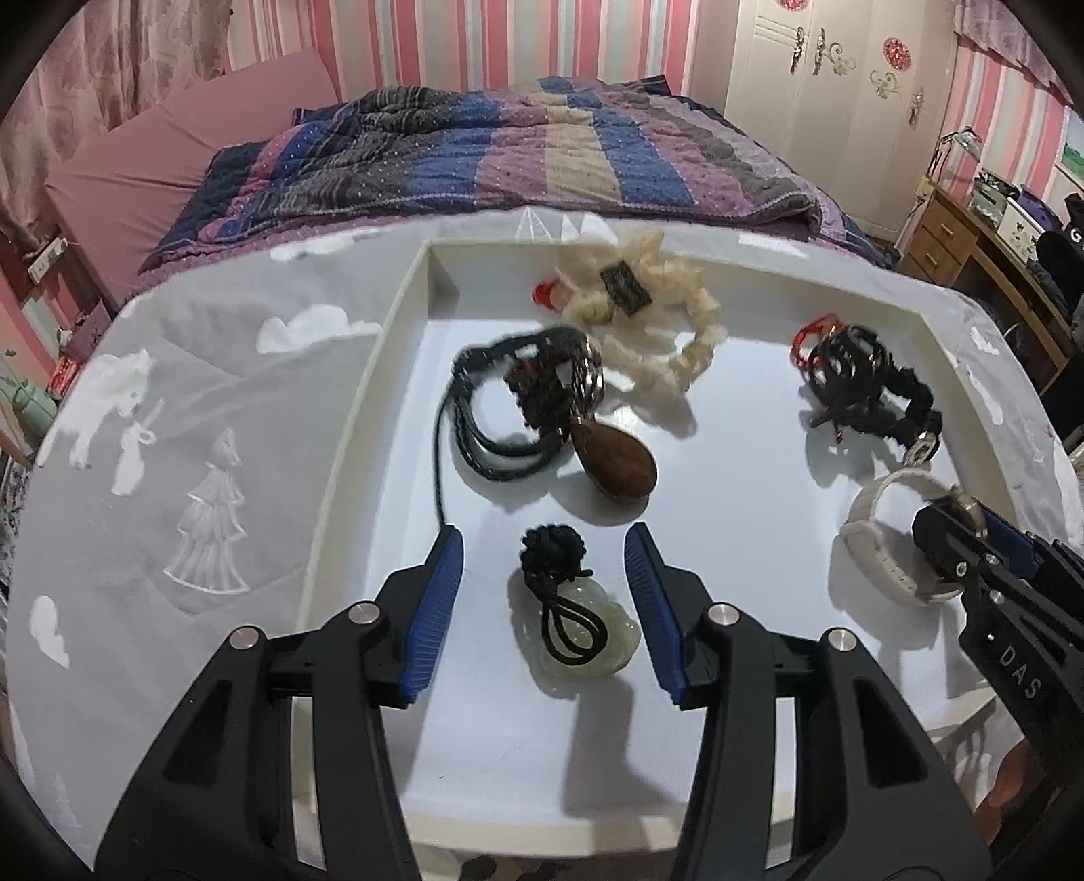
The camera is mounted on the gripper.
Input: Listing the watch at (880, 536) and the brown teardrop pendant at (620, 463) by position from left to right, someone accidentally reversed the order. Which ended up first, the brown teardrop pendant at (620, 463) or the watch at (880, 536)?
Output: the watch
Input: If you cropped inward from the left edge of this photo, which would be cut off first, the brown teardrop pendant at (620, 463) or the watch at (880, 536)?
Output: the brown teardrop pendant
